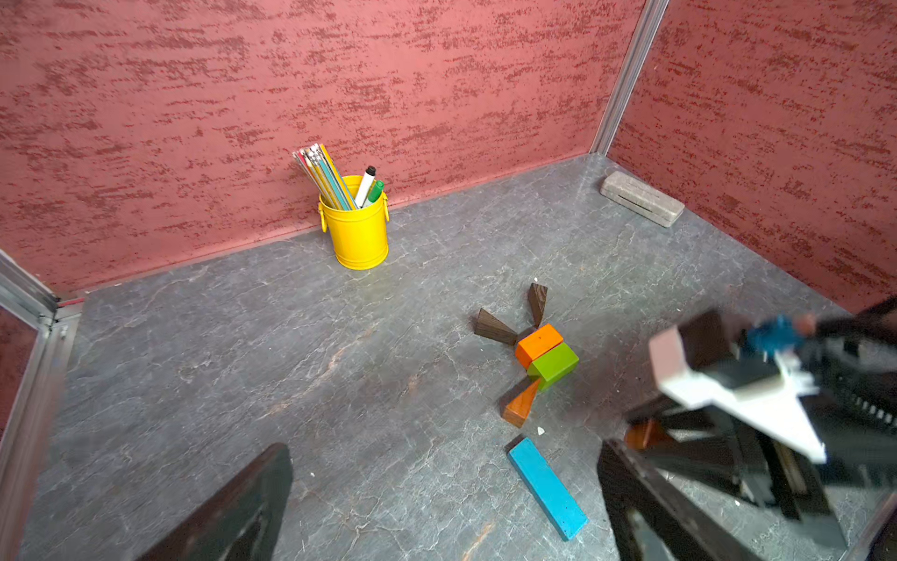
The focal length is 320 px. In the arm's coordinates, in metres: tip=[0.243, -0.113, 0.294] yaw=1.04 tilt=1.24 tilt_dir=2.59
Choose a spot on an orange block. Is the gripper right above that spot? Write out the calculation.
Orange block: at (538, 342)
Where the gripper would land: (431, 556)
Error right in the image ≈ 0.141 m
Error up in the image ≈ 0.212 m
Image right, in the arm's axes = (cos(yaw), sin(yaw)) = (cos(1.04), sin(1.04)) = (0.506, 0.862)
Image up, in the arm's axes = (-sin(yaw), cos(yaw)) = (-0.862, 0.506)
Move = error right × image right + error up × image up = 0.141 × (0.506, 0.862) + 0.212 × (-0.862, 0.506) = (-0.111, 0.229) m
New position = tip + move = (0.243, -0.113) + (-0.111, 0.229) = (0.132, 0.116) m
Distance to move = √((-0.111)² + 0.229²) = 0.254 m
Lined up (within 0.02 m)? 0.254 ≥ 0.02, so no
